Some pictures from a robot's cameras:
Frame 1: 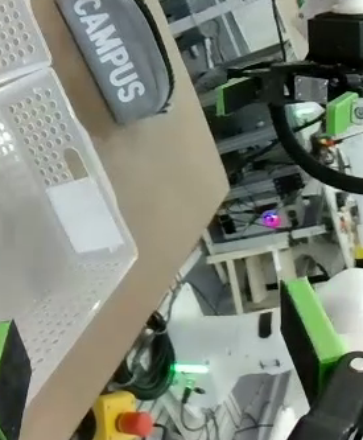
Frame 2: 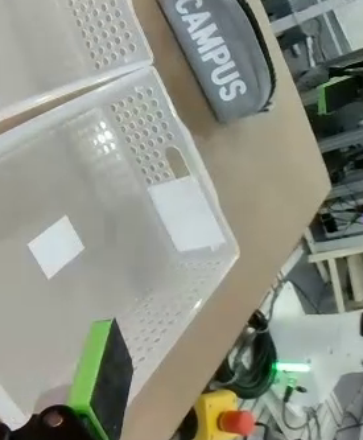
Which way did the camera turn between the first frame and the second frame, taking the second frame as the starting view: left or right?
Right

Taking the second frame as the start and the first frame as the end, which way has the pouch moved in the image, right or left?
Left

